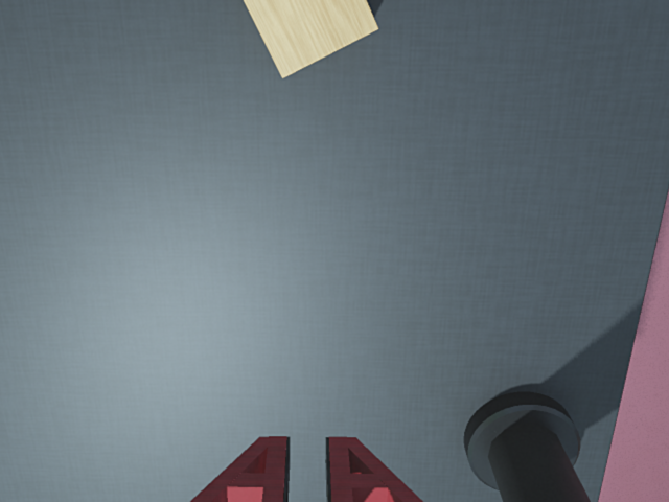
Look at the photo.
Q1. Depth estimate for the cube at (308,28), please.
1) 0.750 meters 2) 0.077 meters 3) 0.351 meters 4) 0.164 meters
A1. 3)

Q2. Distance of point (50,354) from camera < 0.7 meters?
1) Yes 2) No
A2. 1)

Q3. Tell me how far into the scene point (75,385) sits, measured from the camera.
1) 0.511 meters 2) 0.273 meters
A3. 1)

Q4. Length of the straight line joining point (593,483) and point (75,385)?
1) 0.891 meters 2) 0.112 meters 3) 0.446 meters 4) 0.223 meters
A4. 3)

